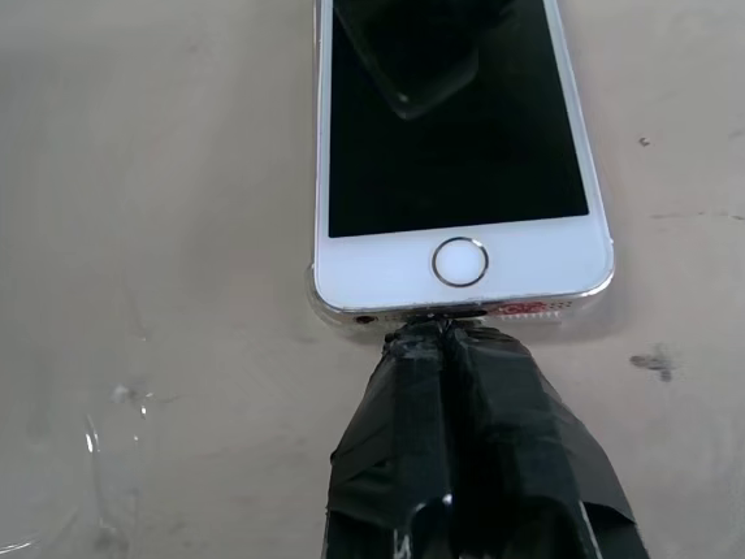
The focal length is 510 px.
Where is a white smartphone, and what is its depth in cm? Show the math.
Pixel: (460, 204)
Endpoints: (317, 154), (590, 154)
Apparent size = 590 - 317 = 273 px
Actual size: about 5.9 cm
Distance = focal length * actual size / apparent size = 510 * 5.9 / 273 = 11.0 cm
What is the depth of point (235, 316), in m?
0.11
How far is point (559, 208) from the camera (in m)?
0.10
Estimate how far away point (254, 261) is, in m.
0.12
